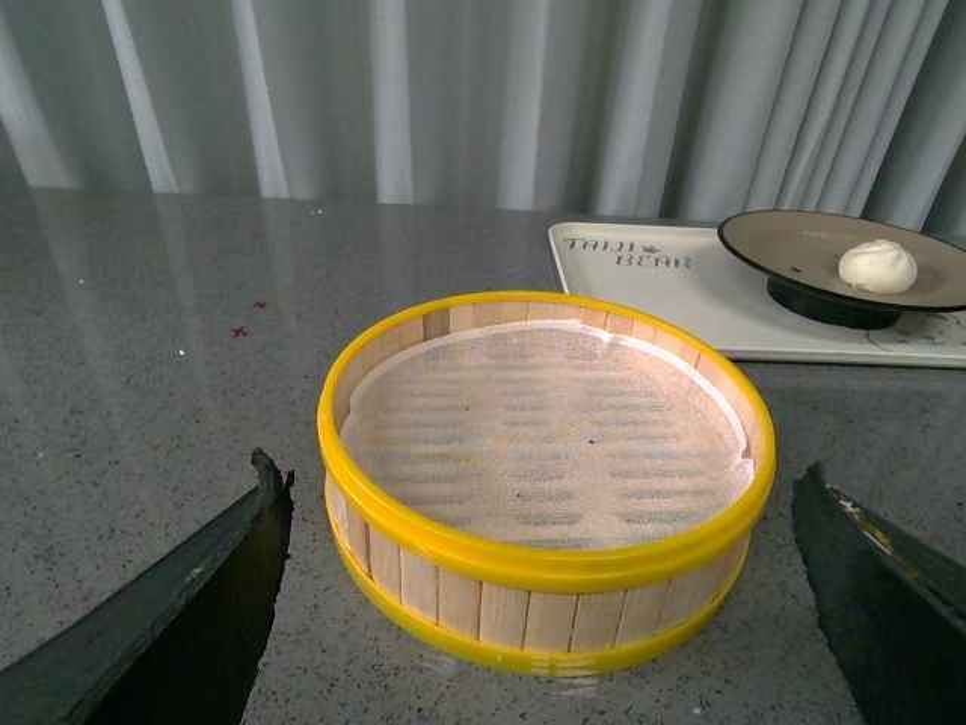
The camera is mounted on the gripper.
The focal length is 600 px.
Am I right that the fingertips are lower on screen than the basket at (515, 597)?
No.
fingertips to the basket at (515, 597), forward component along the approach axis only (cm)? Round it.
Approximately 7 cm.
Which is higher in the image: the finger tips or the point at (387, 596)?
The finger tips.
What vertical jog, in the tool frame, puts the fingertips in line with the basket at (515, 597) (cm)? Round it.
Down 11 cm.
